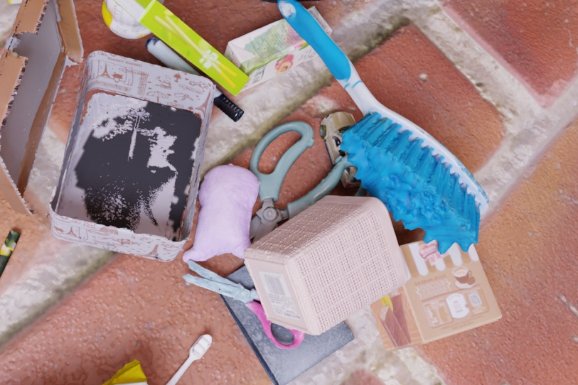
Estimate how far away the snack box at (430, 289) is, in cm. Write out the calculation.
Opposite edges: (371, 309), (484, 271)
Physical size parallel to the image plane: about 12.0 cm
Size in the image = sqrt((484 - 371)^2 + (309 - 271)^2) = 119 px
Focal length: about 650 px
Distance = focal length * physical size / size in the image = 650 * 12.0 / 119 = 65.5 cm
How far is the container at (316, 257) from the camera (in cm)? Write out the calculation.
Opposite edges: (260, 302), (392, 224)
Physical size parallel to the image plane: about 14.0 cm
Size in the image = sqrt((392 - 260)^2 + (302 - 224)^2) = 153 px
Distance = focal length * physical size / size in the image = 650 * 14.0 / 153 = 59.5 cm
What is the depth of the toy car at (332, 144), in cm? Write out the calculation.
Opposite edges: (339, 111), (344, 187)
Physical size parallel to the image plane: about 8.4 cm
Size in the image = sqrt((344 - 339)^2 + (187 - 111)^2) = 76 px
Distance = focal length * physical size / size in the image = 650 * 8.4 / 76 = 71.8 cm
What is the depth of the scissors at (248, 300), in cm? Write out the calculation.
Opposite edges: (188, 261), (300, 344)
Physical size parallel to the image plane: about 13.6 cm
Size in the image = sqrt((300 - 188)^2 + (344 - 261)^2) = 139 px
Distance = focal length * physical size / size in the image = 650 * 13.6 / 139 = 63.6 cm
